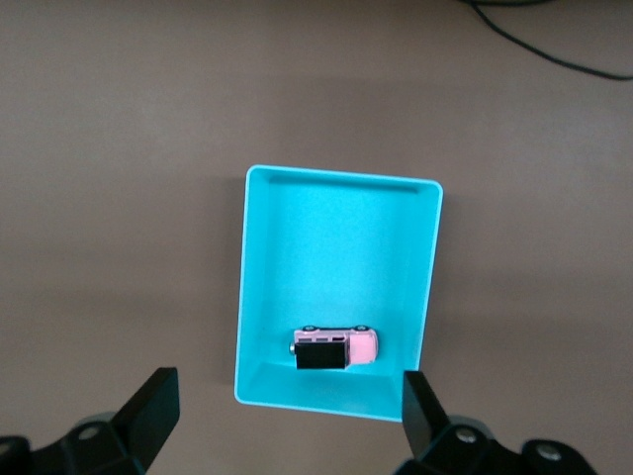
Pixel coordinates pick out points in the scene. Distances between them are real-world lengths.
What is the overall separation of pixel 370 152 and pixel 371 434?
44.4 cm

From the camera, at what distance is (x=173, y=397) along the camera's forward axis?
14.7 centimetres

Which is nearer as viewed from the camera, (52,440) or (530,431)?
(530,431)

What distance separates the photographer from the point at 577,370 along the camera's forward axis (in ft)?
1.89

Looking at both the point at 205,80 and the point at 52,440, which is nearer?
the point at 205,80

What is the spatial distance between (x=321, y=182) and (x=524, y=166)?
11.42 inches

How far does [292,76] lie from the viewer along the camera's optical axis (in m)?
0.55

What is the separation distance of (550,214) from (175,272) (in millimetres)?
567

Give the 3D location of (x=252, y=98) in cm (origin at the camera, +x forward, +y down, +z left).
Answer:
(55.3, -20.4, 9.6)

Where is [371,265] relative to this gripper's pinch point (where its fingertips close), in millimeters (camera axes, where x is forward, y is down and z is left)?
(411, -20, -89)

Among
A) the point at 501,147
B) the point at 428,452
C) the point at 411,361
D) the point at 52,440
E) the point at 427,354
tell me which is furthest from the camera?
the point at 52,440

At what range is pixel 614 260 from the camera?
21.67 inches

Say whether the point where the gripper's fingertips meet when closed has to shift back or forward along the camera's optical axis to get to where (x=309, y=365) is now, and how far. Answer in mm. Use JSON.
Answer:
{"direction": "forward", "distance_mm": 379}

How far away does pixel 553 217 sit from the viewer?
0.55 m

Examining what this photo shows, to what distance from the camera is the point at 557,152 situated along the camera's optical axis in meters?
0.54

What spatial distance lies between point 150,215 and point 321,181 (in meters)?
0.27

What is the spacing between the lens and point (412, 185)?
54.1 cm

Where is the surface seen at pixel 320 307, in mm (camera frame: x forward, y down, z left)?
(590, 105, -3)

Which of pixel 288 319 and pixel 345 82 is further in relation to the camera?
pixel 288 319

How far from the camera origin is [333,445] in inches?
24.36

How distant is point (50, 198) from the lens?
1.949 feet

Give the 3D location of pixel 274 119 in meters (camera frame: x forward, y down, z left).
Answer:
(0.555, -0.174, 0.065)

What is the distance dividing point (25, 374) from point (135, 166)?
40.6 cm

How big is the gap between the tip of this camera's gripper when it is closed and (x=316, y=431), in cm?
52.0

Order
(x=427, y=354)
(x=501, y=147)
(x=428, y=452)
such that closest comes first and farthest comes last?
(x=428, y=452)
(x=501, y=147)
(x=427, y=354)

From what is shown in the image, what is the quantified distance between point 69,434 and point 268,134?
0.50m

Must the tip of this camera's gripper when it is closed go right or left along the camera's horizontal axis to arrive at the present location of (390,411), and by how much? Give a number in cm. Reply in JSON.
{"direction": "right", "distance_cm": 10.6}
